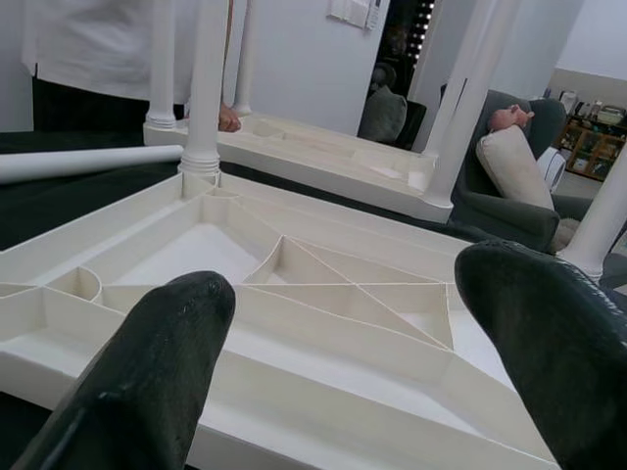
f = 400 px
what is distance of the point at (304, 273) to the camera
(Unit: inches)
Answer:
13.6
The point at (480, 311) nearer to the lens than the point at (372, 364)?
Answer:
yes
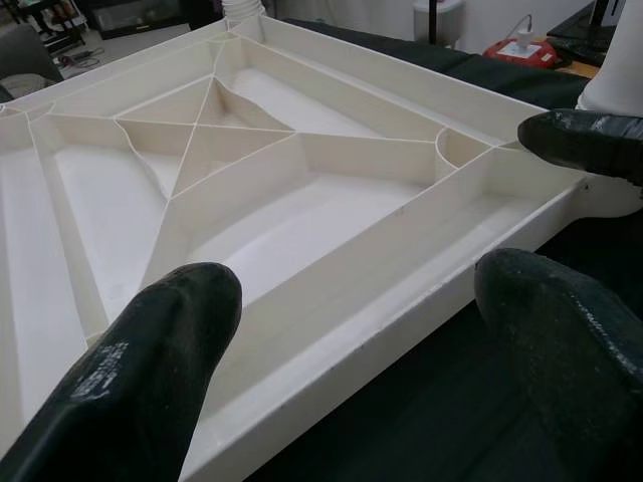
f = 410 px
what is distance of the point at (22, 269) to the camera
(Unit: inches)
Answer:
9.1
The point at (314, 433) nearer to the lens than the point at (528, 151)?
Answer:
yes
